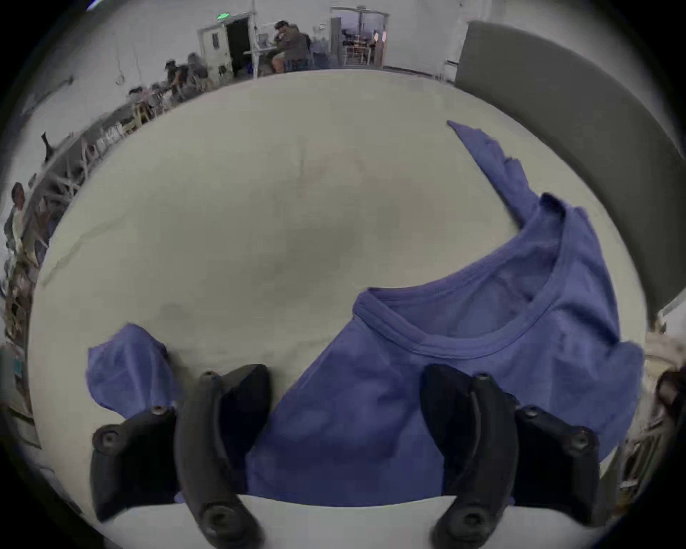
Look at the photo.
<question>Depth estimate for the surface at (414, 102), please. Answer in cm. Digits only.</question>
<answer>32.2</answer>
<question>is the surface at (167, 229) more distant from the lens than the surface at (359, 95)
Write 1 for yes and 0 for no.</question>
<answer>0</answer>
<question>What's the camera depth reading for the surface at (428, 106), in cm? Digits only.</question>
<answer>32.1</answer>
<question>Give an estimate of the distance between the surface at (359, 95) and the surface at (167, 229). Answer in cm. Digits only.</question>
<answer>42.7</answer>
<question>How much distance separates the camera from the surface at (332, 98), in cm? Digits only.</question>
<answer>30.6</answer>
